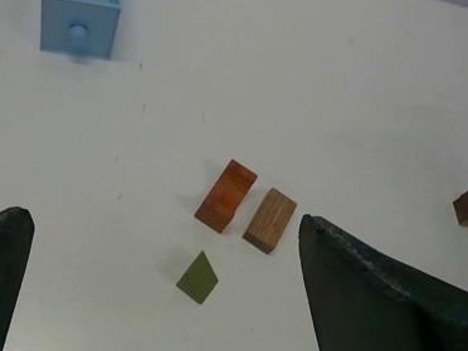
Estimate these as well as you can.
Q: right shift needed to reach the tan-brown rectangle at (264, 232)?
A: Yes.
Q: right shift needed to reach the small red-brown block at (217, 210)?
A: Yes.
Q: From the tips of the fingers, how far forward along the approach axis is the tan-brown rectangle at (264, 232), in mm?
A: 163 millimeters in the pointing direction.
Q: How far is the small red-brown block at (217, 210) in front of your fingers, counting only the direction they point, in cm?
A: 16.9 centimeters more.
